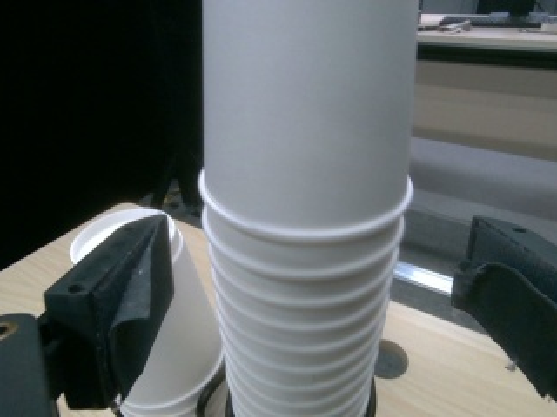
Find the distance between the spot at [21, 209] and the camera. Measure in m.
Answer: 0.884 meters
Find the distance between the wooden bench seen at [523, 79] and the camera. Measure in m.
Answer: 1.386 meters
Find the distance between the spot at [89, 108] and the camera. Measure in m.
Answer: 0.952 meters
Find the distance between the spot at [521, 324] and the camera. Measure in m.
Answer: 0.074 meters
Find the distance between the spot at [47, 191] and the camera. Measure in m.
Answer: 0.923 meters
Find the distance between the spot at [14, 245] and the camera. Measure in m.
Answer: 0.888 meters
